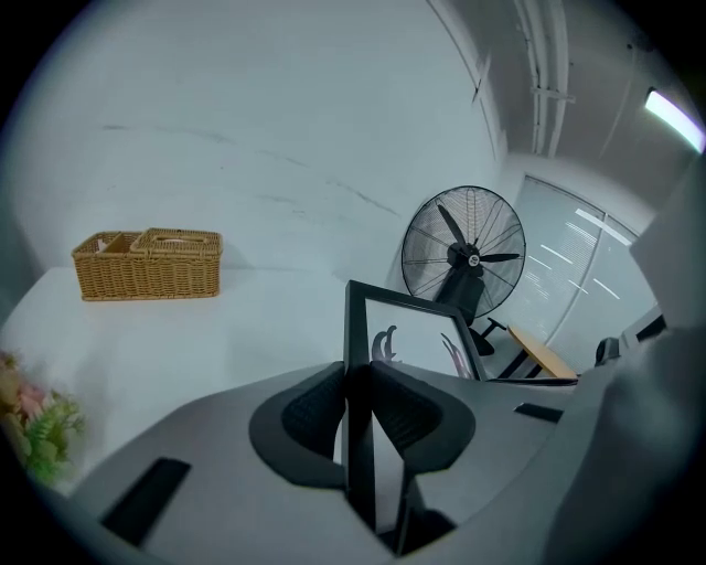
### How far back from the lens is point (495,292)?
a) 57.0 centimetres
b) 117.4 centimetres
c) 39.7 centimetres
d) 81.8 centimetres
d

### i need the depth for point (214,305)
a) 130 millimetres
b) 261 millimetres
b

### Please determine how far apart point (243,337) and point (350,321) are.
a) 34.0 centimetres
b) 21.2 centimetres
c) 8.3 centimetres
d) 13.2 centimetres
b

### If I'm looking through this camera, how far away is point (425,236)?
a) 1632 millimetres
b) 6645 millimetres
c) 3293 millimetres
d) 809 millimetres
d

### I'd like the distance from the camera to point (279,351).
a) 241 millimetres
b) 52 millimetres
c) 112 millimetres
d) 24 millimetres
a

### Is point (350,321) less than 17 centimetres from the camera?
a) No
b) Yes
b

